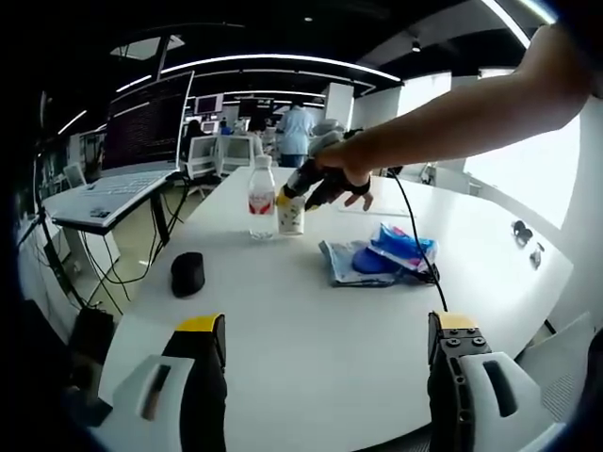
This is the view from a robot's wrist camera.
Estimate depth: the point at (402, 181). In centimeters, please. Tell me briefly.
It's roughly 123.2cm from the lens.

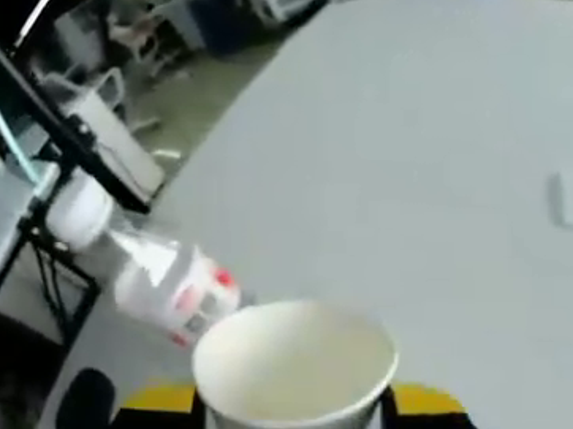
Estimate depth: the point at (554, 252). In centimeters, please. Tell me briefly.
It's roughly 18.8cm from the lens.

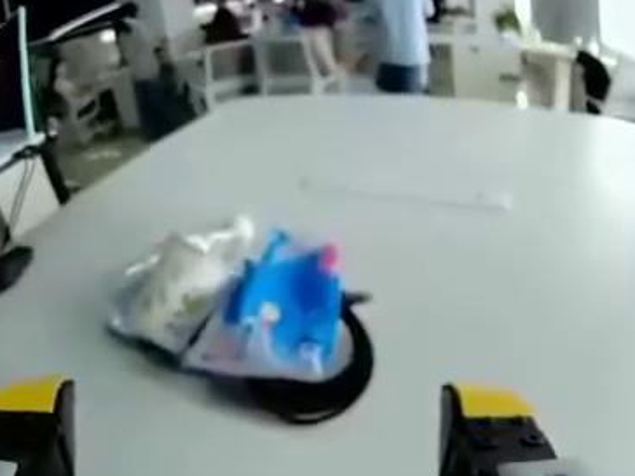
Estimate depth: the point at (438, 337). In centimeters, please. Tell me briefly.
It's roughly 29.6cm from the lens.

